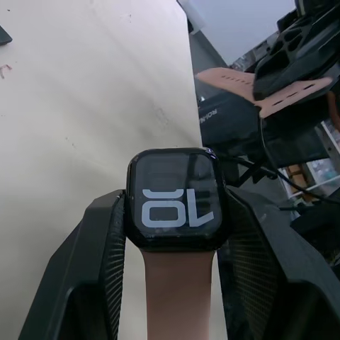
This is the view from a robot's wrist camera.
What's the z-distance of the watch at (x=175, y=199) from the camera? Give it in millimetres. 92
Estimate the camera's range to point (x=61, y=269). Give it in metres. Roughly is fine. 0.06
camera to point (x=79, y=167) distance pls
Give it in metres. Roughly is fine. 0.15
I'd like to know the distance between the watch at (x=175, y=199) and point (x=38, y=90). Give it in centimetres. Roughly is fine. 11
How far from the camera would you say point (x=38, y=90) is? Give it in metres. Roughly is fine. 0.15
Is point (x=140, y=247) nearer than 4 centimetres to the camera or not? No.
